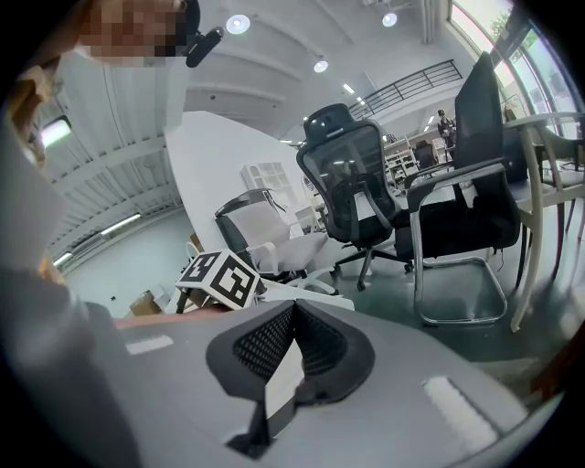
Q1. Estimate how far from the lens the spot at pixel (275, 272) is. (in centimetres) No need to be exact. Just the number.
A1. 84

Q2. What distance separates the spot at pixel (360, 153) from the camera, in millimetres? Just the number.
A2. 647

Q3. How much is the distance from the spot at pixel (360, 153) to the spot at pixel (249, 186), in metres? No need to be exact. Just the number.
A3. 2.45

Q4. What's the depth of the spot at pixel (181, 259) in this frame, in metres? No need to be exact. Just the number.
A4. 3.53

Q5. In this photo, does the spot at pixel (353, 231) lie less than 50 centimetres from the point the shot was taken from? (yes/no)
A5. no

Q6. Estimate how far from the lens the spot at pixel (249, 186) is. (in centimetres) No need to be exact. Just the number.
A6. 268

